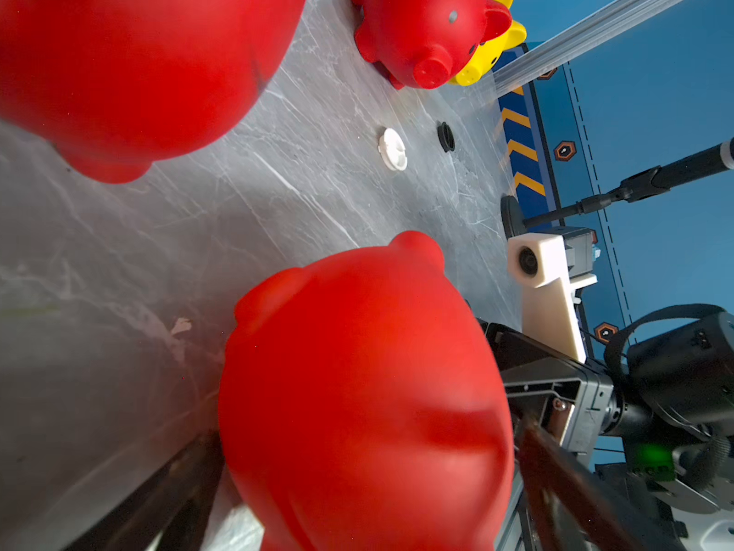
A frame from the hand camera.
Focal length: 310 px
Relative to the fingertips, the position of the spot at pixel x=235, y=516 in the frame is lower.
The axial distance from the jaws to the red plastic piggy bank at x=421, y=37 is 22.5 cm.
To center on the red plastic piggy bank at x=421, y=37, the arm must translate right.
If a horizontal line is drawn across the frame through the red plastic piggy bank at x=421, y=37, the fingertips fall below it.
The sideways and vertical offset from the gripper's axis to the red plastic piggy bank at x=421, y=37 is 3.7 cm to the right and 13.1 cm up.
